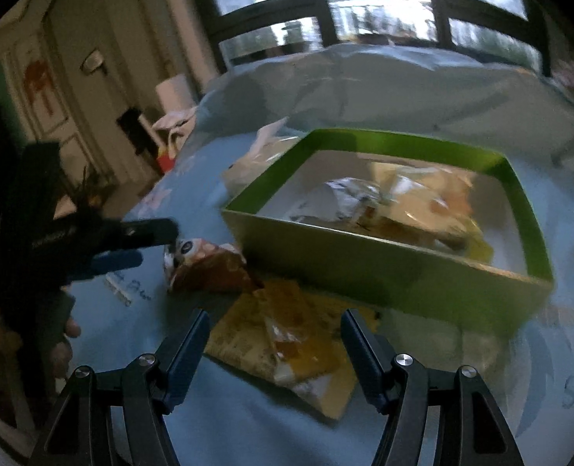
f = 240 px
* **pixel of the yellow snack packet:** x=289, y=333
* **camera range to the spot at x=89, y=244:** 98 mm
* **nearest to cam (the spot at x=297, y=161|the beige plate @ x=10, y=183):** No beige plate in view
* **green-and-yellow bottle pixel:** Green-and-yellow bottle not found
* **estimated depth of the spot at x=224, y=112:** 646 mm
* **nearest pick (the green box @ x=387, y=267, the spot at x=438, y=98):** The green box @ x=387, y=267
